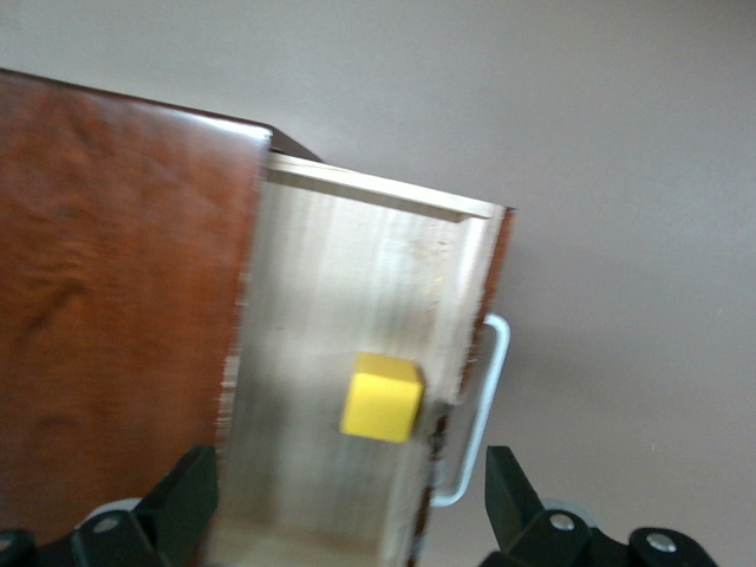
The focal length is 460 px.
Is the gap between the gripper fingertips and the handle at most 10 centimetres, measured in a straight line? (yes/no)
no

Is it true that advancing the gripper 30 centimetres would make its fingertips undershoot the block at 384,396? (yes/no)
no

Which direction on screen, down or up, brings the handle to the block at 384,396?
up

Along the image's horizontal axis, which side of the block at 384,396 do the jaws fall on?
left

